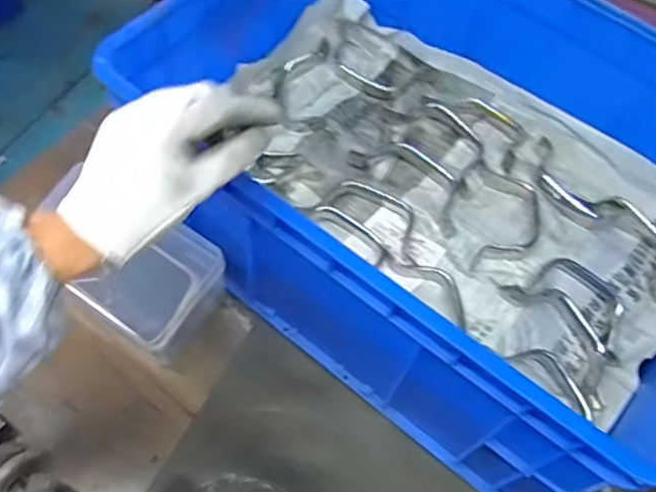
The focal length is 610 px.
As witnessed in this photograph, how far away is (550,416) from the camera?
397 millimetres

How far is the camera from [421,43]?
72.0cm

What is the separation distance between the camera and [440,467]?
565 millimetres

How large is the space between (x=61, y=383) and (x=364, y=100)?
436 millimetres

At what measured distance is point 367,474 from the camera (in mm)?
575

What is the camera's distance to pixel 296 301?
23.08 inches

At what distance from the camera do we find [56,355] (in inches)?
22.70

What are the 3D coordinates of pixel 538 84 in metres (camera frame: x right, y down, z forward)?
(0.201, -0.149, 0.643)

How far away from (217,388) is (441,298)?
235 mm

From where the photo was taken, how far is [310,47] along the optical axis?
28.68 inches

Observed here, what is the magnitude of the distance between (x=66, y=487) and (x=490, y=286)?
0.428 meters

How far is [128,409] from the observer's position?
0.555 metres

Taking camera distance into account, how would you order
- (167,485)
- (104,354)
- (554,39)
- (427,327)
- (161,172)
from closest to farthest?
1. (161,172)
2. (427,327)
3. (167,485)
4. (104,354)
5. (554,39)

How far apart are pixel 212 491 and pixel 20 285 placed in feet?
0.935

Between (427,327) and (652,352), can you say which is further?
(652,352)

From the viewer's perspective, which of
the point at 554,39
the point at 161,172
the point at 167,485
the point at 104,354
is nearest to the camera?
the point at 161,172

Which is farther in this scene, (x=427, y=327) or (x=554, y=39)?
(x=554, y=39)

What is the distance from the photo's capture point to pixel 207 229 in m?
0.598

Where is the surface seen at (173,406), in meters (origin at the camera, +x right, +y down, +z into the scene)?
(-0.149, 0.155, 0.562)

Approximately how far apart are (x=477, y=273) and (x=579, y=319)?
105 mm

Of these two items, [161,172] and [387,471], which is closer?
[161,172]

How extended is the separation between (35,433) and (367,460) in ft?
1.047

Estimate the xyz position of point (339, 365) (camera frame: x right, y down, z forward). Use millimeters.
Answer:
(10, 119, 587)
